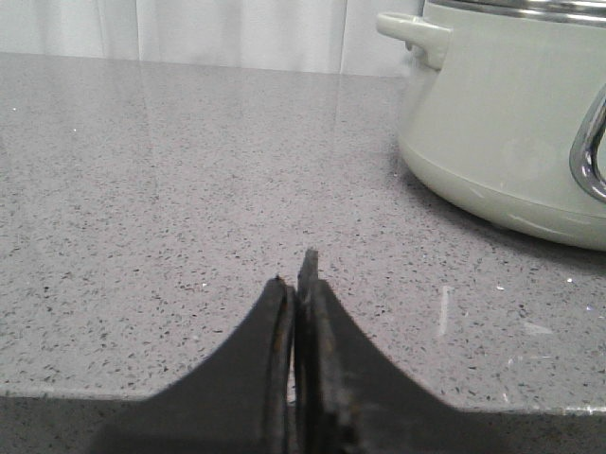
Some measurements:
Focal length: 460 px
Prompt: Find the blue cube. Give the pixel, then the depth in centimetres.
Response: No blue cube in view

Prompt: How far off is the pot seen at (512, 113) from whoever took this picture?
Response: 26.3 centimetres

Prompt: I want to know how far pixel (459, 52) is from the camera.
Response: 28.3 centimetres

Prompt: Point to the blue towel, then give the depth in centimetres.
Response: No blue towel in this image

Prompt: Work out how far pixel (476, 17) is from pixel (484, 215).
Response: 11.9 centimetres

